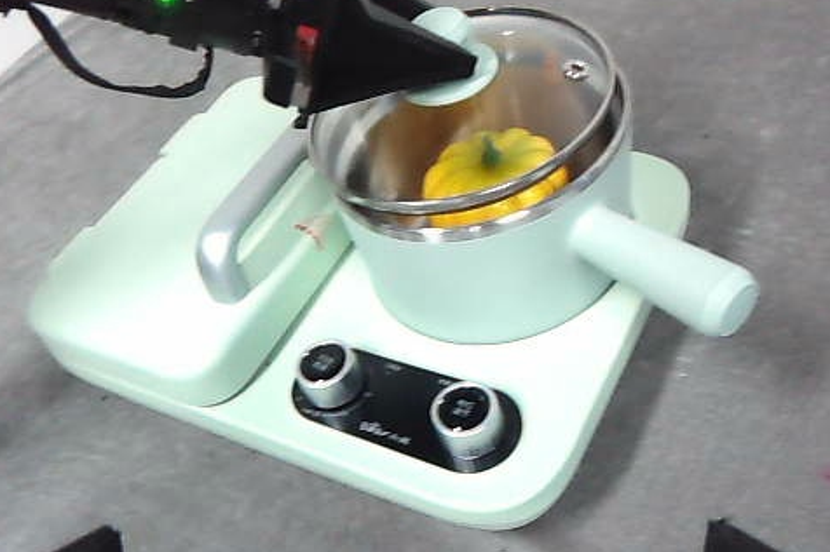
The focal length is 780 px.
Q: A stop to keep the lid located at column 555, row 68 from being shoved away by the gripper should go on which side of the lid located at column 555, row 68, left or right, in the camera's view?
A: right
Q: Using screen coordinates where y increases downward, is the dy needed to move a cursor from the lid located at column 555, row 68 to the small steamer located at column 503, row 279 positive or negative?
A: positive
